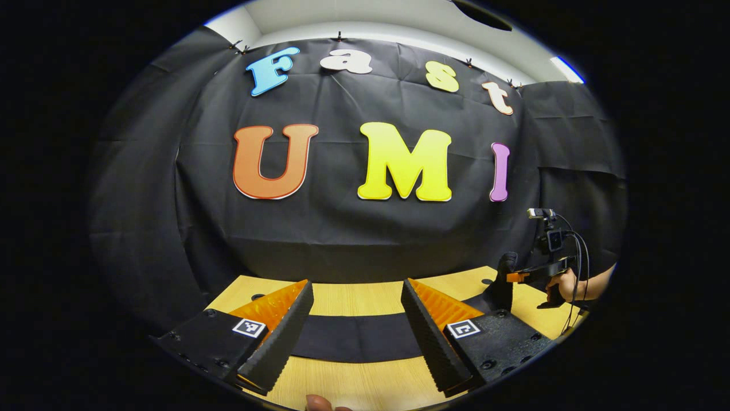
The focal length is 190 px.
Q: Report the depth value at the spot at x=351, y=263. Reply in plain English.
A: It's roughly 61.6 centimeters from the lens.
Q: Tell me how far into the scene the spot at x=483, y=211 sits, measured from the camera. Reply in plain English.
A: Estimated at 65.5 centimeters.
Q: Distance of the spot at x=466, y=252 from camera < 130 centimeters?
A: Yes
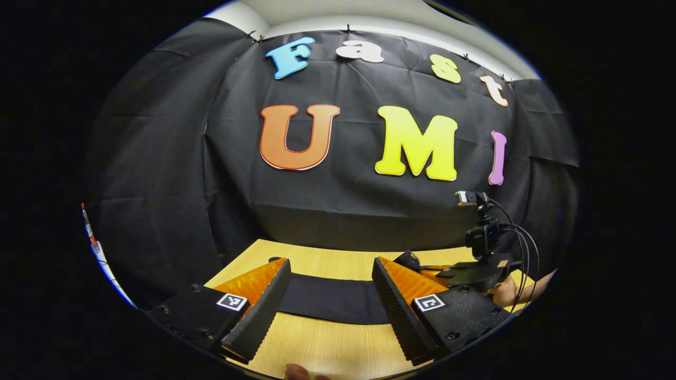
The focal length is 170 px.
Q: Report the depth value at the spot at x=390, y=206. Reply in plain English.
A: It's roughly 60.6 centimeters from the lens.
Q: Tell me how far into the scene the spot at x=311, y=178 sits, measured from the camera. Reply in plain English.
A: Estimated at 59.5 centimeters.
Q: Distance of the spot at x=283, y=151 from camera < 90 centimeters?
A: Yes
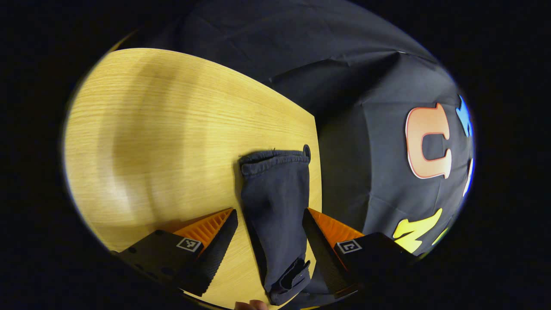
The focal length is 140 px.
Q: Report the depth value at the spot at x=333, y=121. Reply in plain English.
A: It's roughly 43.8 centimeters from the lens.
Q: Tell me how far into the scene the spot at x=351, y=97 sits, measured from the camera. Reply in plain English.
A: Estimated at 39.4 centimeters.
Q: Distance of the spot at x=292, y=72 from camera < 110 centimeters?
A: Yes
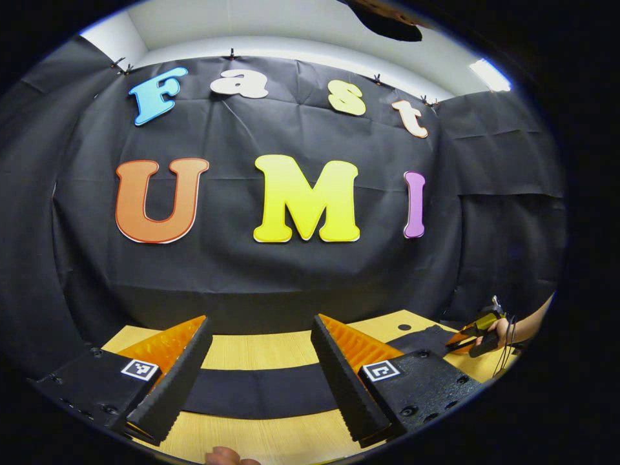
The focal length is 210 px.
Q: Report the depth value at the spot at x=309, y=180. Reply in plain English.
A: It's roughly 62.5 centimeters from the lens.
Q: Tell me how far into the scene the spot at x=352, y=135 sits, measured from the camera. Reply in plain English.
A: Estimated at 69.6 centimeters.
Q: Distance of the spot at x=265, y=177 from camera < 30 centimeters?
A: No
